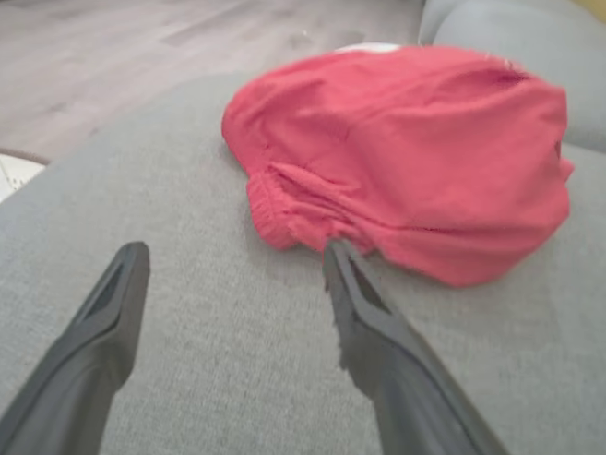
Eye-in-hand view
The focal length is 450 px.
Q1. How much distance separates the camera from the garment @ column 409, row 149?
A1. 0.246 m

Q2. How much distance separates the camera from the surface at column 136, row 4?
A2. 2.084 m

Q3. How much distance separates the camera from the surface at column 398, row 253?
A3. 0.244 m

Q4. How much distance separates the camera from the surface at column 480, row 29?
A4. 1.126 m

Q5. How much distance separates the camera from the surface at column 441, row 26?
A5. 1.570 m

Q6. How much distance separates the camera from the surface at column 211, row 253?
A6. 0.252 m

